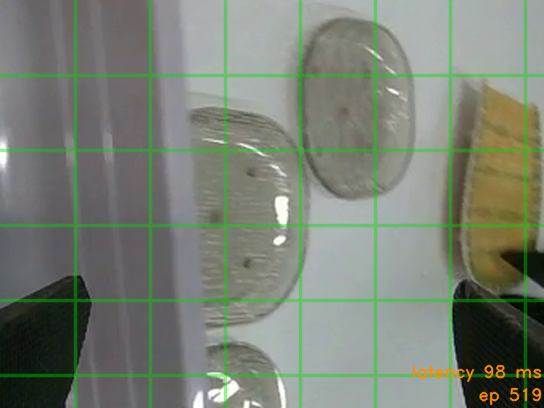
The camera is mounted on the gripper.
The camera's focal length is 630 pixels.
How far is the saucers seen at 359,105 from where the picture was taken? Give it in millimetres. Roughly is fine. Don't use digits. Five hundred thirty-six millimetres.
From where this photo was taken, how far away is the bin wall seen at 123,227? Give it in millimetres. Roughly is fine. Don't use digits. Three hundred millimetres.
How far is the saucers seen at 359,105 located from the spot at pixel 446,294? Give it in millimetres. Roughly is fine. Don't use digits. Two hundred thirty-four millimetres.
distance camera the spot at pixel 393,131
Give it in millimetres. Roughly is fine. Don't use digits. Five hundred seventy-one millimetres.
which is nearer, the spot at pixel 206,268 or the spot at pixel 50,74 The spot at pixel 50,74.
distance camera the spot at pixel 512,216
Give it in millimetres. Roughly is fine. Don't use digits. Seven hundred eight millimetres.
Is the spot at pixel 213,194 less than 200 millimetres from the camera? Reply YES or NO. NO.
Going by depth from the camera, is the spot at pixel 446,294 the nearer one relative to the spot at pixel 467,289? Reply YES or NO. NO.
